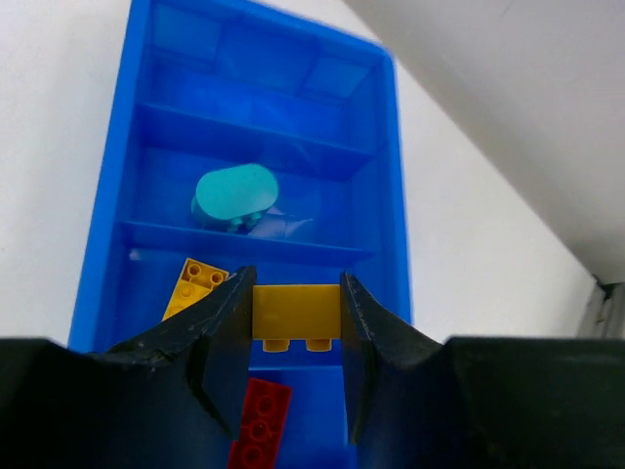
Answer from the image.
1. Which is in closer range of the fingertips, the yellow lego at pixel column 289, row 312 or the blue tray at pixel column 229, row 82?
The closer one is the yellow lego.
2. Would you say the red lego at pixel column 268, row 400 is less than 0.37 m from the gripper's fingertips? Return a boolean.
True
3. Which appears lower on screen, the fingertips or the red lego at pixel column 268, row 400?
The red lego at pixel column 268, row 400 is lower in the 2D image.
